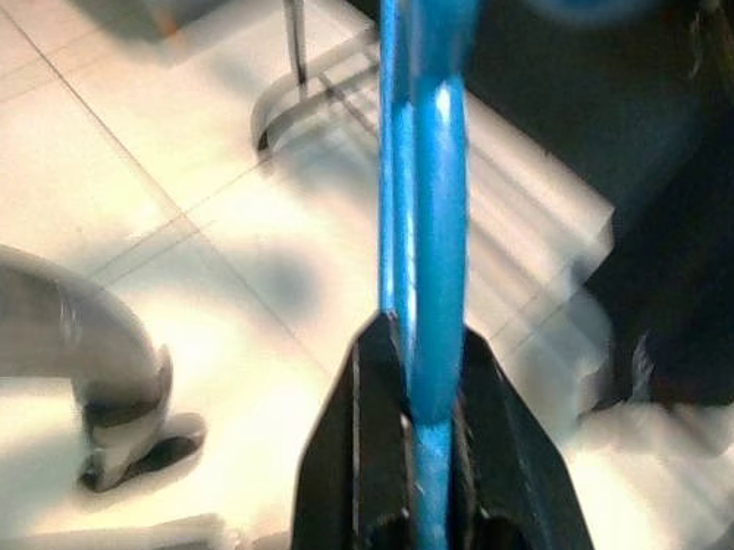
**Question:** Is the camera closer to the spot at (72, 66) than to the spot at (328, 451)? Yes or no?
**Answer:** No

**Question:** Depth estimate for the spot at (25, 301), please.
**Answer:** 0.423 m

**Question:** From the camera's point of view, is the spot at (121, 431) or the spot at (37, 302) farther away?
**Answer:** The spot at (121, 431)

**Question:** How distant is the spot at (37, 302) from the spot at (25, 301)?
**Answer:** 0.010 m

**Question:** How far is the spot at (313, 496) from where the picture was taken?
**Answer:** 0.069 m

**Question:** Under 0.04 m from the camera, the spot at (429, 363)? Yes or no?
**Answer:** No

